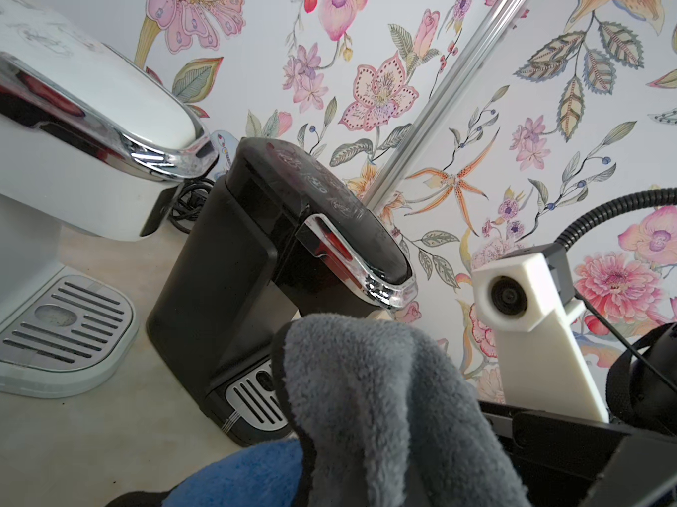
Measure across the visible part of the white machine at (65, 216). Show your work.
True size: about 25.7 cm
Opposite edges: (65, 19), (65, 395)
Size in the image = 395 - 19 = 376 px
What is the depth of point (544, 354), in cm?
15.5
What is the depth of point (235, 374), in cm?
36.4
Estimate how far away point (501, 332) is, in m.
0.165
